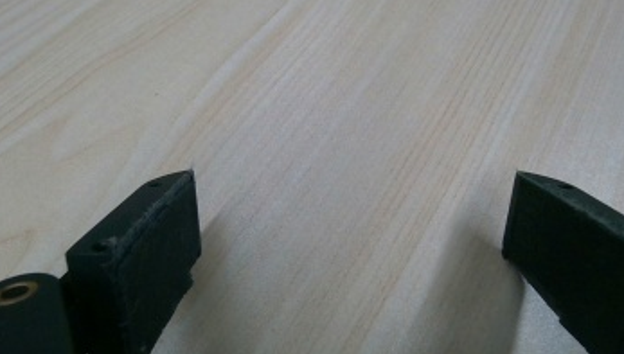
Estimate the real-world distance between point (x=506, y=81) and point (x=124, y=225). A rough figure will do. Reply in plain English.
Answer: approx 121 millimetres
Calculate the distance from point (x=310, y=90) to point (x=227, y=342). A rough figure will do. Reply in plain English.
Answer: Roughly 78 millimetres.
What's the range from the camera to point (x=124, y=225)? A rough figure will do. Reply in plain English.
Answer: I'd estimate 66 millimetres.
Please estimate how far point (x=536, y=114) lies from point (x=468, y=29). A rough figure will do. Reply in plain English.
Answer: Roughly 40 millimetres.
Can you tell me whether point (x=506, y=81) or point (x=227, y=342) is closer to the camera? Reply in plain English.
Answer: It's point (x=227, y=342).
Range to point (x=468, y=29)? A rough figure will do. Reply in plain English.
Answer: That's 138 millimetres.
